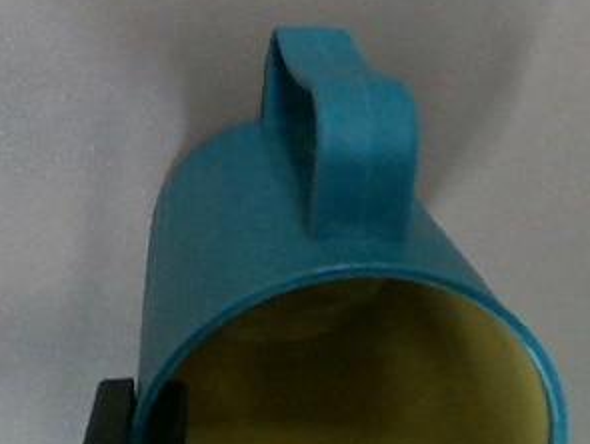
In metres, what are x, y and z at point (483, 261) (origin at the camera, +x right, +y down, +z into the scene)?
(0.055, 0.011, 0.243)

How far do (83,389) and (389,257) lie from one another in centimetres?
14.8

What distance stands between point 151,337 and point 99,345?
0.323 ft

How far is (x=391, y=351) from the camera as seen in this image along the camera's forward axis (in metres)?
0.22

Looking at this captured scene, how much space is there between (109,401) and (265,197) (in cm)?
5.1

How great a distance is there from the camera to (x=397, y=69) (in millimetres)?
209

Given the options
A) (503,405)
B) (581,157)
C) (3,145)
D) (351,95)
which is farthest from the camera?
(581,157)

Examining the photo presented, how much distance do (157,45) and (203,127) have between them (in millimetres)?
26

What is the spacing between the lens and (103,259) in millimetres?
223

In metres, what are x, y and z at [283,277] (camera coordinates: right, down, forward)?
(-0.002, 0.009, 0.129)

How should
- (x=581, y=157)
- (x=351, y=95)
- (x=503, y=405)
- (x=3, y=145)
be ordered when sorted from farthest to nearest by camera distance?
(x=581, y=157) > (x=3, y=145) > (x=503, y=405) > (x=351, y=95)

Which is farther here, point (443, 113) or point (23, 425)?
point (23, 425)

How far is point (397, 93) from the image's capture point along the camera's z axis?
0.429 ft

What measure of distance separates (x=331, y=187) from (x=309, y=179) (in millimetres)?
33

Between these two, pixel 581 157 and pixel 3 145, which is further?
pixel 581 157

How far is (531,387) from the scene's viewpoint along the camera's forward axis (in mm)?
163

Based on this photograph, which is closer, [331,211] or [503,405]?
[331,211]

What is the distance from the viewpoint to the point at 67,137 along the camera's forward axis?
0.667 feet

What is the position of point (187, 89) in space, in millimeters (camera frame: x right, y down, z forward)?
(-29, -35, 202)

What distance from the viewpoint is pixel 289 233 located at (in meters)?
0.14

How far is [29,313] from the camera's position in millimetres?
229

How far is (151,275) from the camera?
0.18 m

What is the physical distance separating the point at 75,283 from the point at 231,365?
0.169 feet
